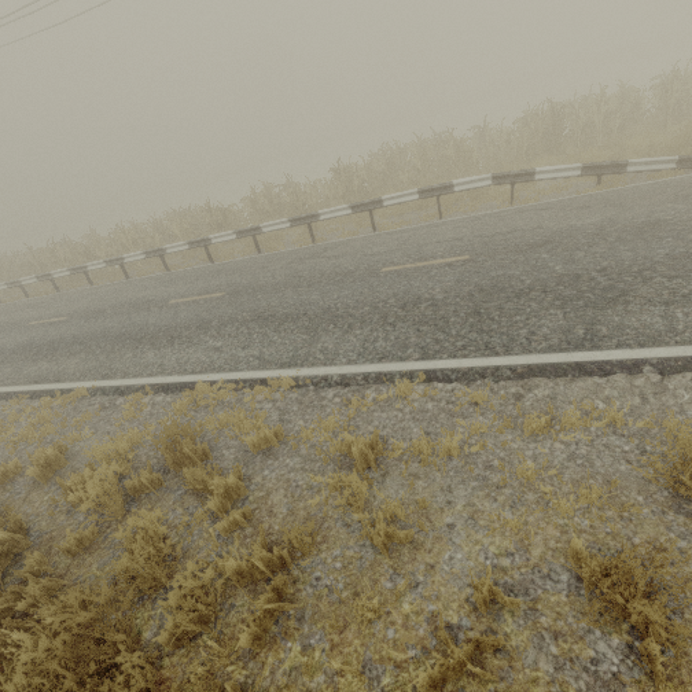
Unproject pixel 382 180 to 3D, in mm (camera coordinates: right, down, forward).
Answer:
(1497, -6910, 18482)

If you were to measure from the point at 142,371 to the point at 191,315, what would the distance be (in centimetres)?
227

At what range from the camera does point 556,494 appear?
3.81m

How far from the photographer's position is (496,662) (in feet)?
9.38

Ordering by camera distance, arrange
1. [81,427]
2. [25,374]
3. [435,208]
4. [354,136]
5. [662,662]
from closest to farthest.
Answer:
[662,662]
[81,427]
[25,374]
[435,208]
[354,136]

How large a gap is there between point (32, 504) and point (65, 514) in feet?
2.47

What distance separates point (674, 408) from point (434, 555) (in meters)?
2.79

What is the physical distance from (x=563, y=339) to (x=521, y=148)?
13112 millimetres

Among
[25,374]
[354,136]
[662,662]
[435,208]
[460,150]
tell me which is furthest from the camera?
[354,136]

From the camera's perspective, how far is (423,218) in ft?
42.7

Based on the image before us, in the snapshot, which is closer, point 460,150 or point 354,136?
point 460,150

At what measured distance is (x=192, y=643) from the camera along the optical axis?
3517 millimetres

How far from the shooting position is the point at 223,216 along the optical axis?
703 inches

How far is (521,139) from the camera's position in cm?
1568

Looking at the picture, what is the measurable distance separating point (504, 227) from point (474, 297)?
3.54m

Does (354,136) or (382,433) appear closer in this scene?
(382,433)

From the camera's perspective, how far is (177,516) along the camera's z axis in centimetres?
473

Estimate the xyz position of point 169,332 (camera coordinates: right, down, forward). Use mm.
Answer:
(-3833, -285, 9420)

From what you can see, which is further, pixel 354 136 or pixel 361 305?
pixel 354 136

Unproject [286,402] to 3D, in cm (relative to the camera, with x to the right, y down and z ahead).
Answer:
(-85, 81, 619)

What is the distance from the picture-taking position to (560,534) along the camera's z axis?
137 inches
